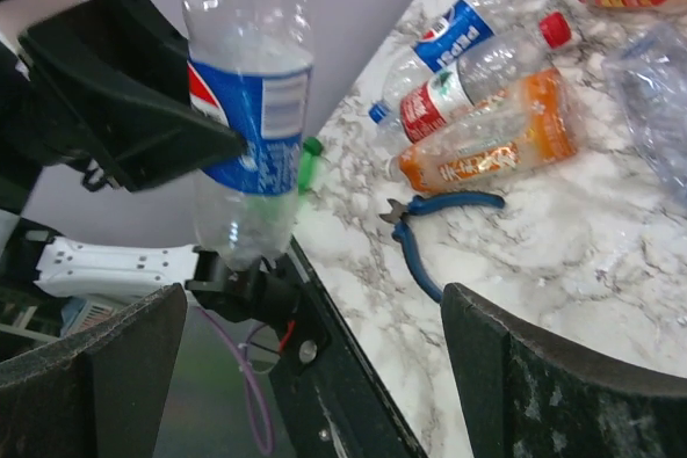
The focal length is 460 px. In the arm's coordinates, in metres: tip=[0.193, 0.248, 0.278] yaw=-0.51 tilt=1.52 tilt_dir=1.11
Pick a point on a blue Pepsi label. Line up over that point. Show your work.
Blue Pepsi label: at (262, 107)
Going straight down, the gripper lands at: (609, 427)
Error right in the image ~ -0.030 m
Error up in the image ~ 0.115 m
Image right, in the arm's axes = (cos(yaw), sin(yaw)) = (cos(-0.51), sin(-0.51)) = (0.873, -0.488)
Image up, in the arm's axes = (-sin(yaw), cos(yaw)) = (0.488, 0.873)
Move = error right * image right + error up * image up = -0.030 * (0.873, -0.488) + 0.115 * (0.488, 0.873) = (0.030, 0.115) m
Target = tip + move = (0.193, 0.248) + (0.030, 0.115) = (0.223, 0.363) m
Length of the move = sqrt(0.030**2 + 0.115**2) = 0.119 m
Already lined up (within 0.02 m)? 0.119 >= 0.02, so no
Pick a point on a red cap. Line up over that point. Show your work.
Red cap: at (554, 27)
Going straight down, the gripper lands at: (609, 427)
Error right in the image ~ 0.086 m, ignoring height (the point only appears left of the landing spot because of the viewpoint)
Error up in the image ~ 0.336 m
Image right, in the arm's axes = (cos(yaw), sin(yaw)) = (cos(-0.51), sin(-0.51)) = (0.873, -0.488)
Image up, in the arm's axes = (-sin(yaw), cos(yaw)) = (0.488, 0.873)
Move = error right * image right + error up * image up = 0.086 * (0.873, -0.488) + 0.336 * (0.488, 0.873) = (0.239, 0.251) m
Target = tip + move = (0.193, 0.248) + (0.239, 0.251) = (0.432, 0.499) m
Length of the move = sqrt(0.239**2 + 0.251**2) = 0.347 m
Already lined up (within 0.02 m)? 0.347 >= 0.02, so no
